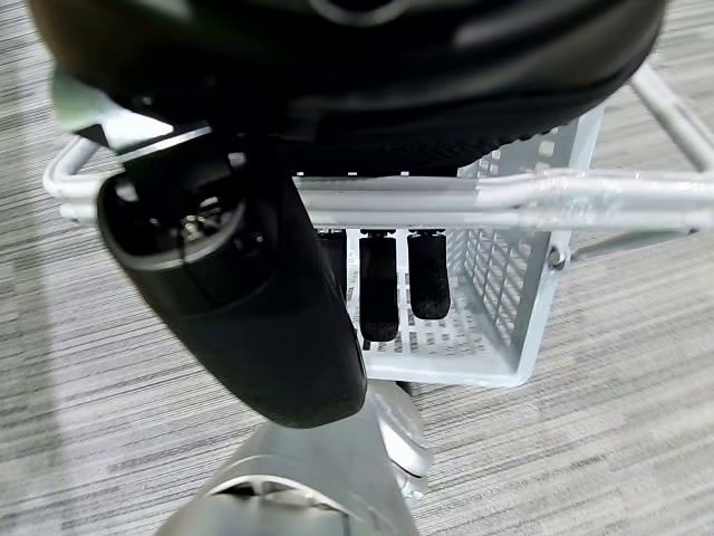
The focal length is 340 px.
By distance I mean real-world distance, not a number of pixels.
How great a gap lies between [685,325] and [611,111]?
18.40 inches

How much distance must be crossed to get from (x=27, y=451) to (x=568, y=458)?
3.163 ft

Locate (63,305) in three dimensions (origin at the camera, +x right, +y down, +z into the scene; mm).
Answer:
(-574, 51, 657)

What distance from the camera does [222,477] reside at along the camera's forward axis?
17.6 cm

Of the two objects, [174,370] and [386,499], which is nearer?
[386,499]

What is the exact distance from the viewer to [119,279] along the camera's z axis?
0.67 metres

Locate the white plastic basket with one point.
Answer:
[502,324]

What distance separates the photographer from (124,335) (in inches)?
25.31

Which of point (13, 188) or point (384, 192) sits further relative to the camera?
point (13, 188)

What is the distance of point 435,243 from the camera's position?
0.17 meters

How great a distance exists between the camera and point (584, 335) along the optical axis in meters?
0.62

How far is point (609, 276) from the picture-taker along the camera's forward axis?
2.105 ft

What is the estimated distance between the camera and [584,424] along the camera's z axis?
1.931ft

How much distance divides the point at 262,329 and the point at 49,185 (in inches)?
6.46

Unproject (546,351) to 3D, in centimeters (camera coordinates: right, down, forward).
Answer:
(35.1, 13.2, 61.6)

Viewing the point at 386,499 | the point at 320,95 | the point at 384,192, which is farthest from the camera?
the point at 386,499

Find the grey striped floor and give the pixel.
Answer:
(89, 335)

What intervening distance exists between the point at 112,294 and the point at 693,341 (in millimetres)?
1111

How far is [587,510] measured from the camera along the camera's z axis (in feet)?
1.84
